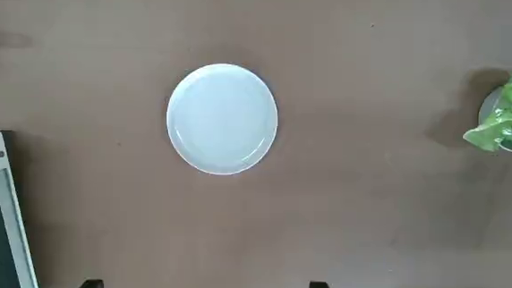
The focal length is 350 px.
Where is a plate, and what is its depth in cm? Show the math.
Location: (222, 110)
Opposite edges: (166, 119), (277, 119)
Size in pixels = 277 - 166 = 111 px
Physical size: about 18.4 cm
Depth = focal length * physical size / size in pixels = 350 * 18.4 / 111 = 58.0 cm
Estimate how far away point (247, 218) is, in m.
0.65
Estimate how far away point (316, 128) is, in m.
0.60
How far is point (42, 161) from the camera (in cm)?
61.6
